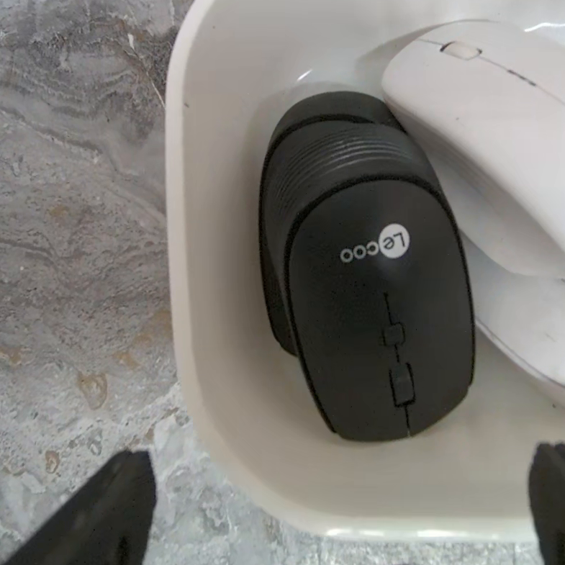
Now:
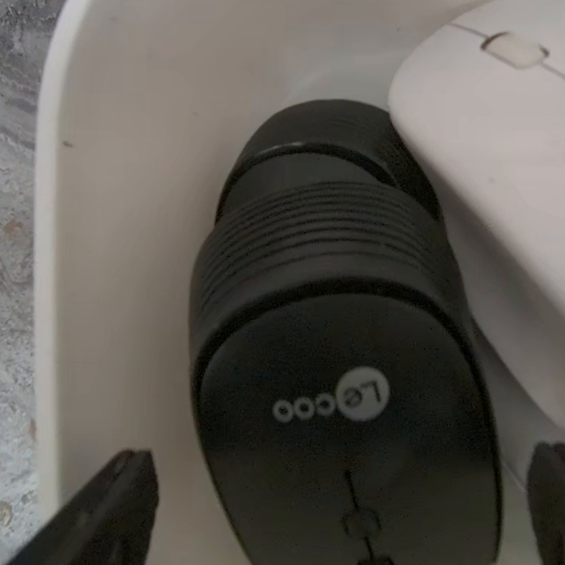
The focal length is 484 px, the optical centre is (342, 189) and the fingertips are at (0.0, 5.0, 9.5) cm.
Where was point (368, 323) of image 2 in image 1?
[395, 197]
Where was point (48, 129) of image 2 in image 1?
[176, 95]
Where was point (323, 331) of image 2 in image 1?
[368, 203]
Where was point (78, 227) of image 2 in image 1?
[191, 166]
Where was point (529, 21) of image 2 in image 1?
[468, 35]
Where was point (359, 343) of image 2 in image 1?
[390, 209]
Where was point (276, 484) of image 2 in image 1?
[337, 306]
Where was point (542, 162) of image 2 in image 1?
[485, 106]
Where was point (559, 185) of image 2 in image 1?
[496, 117]
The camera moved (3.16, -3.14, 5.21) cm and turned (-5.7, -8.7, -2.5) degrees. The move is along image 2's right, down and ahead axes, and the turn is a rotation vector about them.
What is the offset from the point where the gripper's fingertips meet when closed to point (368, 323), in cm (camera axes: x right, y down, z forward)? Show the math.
Same point in image 1: (395, 197)
Lens distortion: small
Corrected for the turn = (395, 197) rotated by (5.7, 8.7, 2.5) degrees = (472, 152)
Parallax in y = 152 − 323 = -171 px
Pixels from centre = 152 − 189 = -37 px
Depth = (focal length × move down − pixels from centre × move ahead) ÷ parallax = (484 × (-3.14) − (-37) × 5.21) ÷ (-171) = (-1519.76 − (-192.77)) ÷ (-171) = -1326.99 ÷ (-171) = 7.8 cm
Right of the camera ≈ 0.4 cm
Down from the camera ≈ 2.0 cm
Offset = (right, down, depth) − fingertips = (0.4, 2.0, 7.8) − (0.0, 5.0, 9.5) = (0.4, -3.0, -1.7) cm
If I closed now, would that point be between the fingertips? no
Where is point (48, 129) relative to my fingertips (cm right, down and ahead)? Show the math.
Same point in image 1: (176, 95)
Lens distortion: small
Corrected for the turn = (176, 95) rotated by (5.7, 8.7, 2.5) degrees = (257, 43)
Parallax in x = 257 − 48 = 209 px
Pixels from centre = 257 − 342 = -85 px
Depth = (focal length × move right − pixels from centre × move ahead) ÷ parallax = (484 × 3.16 − (-85) × 5.21) ÷ 209 = (1529.44 − (-442.85)) ÷ 209 = 1972.29 ÷ 209 = 9.4 cm
Right of the camera = (x − centre x) × depth ÷ focal length = (48 − 342) × 9.4 ÷ 484 = -5.7 cm
Down from the camera = (y − centre y) × depth ÷ focal length = (129 − 189) × 9.4 ÷ 484 = -1.2 cm
Offset = (right, down, depth) − fingertips = (-5.7, -1.2, 9.4) − (0.0, 5.0, 9.5) = (-5.7, -6.2, -0.1) cm
If I closed now, would that point be between the fingertips? no
